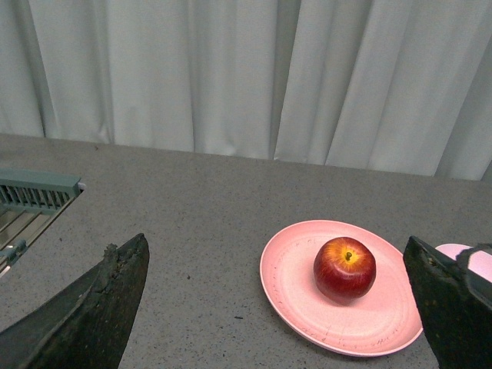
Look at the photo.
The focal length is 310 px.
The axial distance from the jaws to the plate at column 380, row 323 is 174 millimeters.
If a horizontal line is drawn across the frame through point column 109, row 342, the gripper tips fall above it.
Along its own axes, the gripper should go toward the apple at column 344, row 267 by 113 millimeters to the right and 208 millimeters down.
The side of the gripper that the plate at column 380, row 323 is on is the right.
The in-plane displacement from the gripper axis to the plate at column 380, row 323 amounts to 164 millimeters to the right and 279 millimeters down.
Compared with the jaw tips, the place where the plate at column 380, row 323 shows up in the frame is lower.
